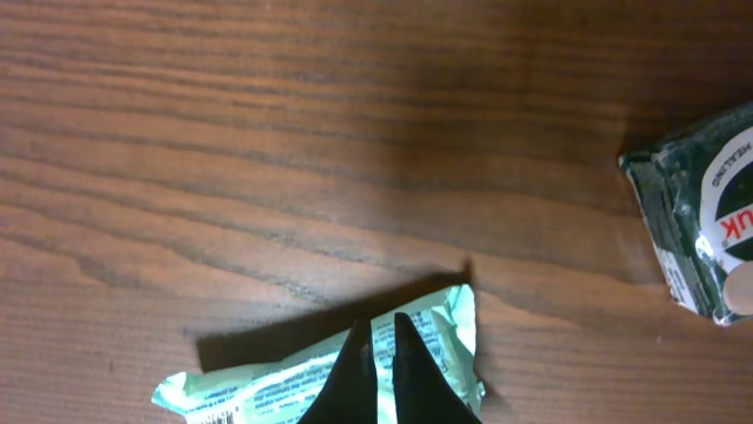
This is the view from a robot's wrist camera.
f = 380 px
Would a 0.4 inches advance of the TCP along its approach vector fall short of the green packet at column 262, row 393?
Yes
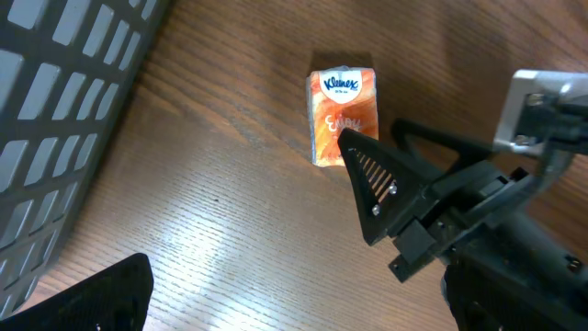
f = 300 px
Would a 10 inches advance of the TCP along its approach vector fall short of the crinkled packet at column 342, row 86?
No
